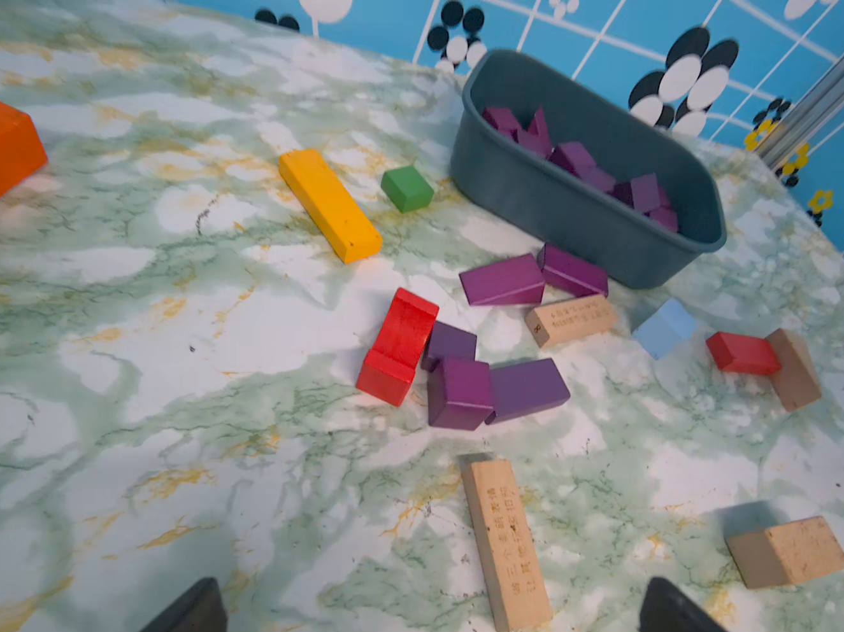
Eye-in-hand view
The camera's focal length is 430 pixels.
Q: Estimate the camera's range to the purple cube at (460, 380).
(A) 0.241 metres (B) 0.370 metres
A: A
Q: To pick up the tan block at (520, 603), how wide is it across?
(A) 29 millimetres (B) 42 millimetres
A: A
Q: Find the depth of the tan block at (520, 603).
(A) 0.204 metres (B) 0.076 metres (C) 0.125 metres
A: A
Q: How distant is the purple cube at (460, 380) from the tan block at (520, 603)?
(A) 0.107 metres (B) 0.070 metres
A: A
